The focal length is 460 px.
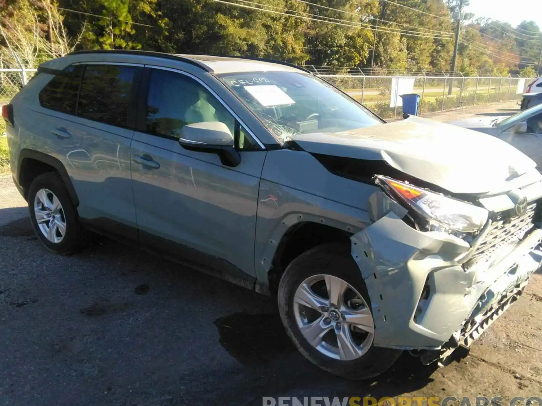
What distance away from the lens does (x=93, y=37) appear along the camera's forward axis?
34.0m

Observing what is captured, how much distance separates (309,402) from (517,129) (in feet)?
17.2

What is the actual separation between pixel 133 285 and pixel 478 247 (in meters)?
2.88

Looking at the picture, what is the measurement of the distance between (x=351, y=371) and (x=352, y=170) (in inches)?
47.0

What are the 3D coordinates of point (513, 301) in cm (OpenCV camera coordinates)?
(169, 69, 324)

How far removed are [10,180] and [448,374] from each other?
23.8 ft

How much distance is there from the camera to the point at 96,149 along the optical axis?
3.96 meters

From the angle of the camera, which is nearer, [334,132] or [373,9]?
[334,132]

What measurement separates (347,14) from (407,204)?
5217 cm

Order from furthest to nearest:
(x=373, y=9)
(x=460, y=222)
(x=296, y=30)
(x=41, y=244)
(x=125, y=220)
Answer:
(x=373, y=9) → (x=296, y=30) → (x=41, y=244) → (x=125, y=220) → (x=460, y=222)

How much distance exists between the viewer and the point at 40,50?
2184cm

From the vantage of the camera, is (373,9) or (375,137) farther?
(373,9)

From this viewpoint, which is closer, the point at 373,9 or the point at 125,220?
the point at 125,220

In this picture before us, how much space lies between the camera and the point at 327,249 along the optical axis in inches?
109

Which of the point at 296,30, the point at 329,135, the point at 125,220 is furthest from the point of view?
the point at 296,30

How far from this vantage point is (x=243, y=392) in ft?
9.10

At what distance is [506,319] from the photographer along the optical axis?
365 centimetres

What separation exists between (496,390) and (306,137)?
1.94 meters

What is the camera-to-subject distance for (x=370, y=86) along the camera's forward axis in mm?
18542

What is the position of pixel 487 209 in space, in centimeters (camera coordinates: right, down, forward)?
(122, 4, 260)

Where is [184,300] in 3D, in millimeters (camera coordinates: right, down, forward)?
(-723, 815, 3874)

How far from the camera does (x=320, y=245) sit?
2.84 metres

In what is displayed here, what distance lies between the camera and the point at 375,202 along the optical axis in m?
2.52
